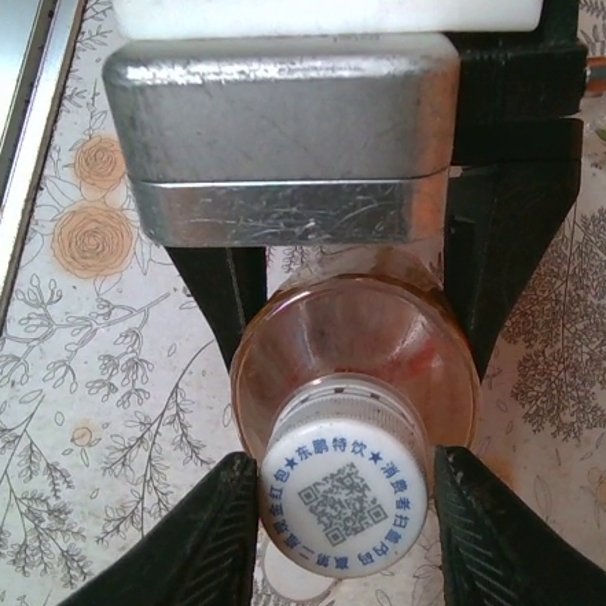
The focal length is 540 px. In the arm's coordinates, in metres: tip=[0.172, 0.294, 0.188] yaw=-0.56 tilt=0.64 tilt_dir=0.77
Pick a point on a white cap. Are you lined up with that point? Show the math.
White cap: at (346, 488)
Where the gripper would land if it went straight down: (347, 474)
Gap right in the image: about -0.001 m
Gap up in the image: about -0.002 m
Image right, in the arm's axes = (cos(yaw), sin(yaw)) = (cos(-0.56), sin(-0.56)) = (0.847, -0.531)
Image up, in the arm's axes = (-sin(yaw), cos(yaw)) = (0.531, 0.847)
Move = gap right * image right + gap up * image up = -0.001 * (0.847, -0.531) + (-0.002) * (0.531, 0.847) = (-0.002, -0.001) m
Target = tip + move = (0.172, 0.294) + (-0.002, -0.001) = (0.170, 0.293) m
Length of the move = sqrt((-0.002)^2 + (-0.001)^2) = 0.002 m
Lined up (within 0.02 m)? 0.002 < 0.02, so yes
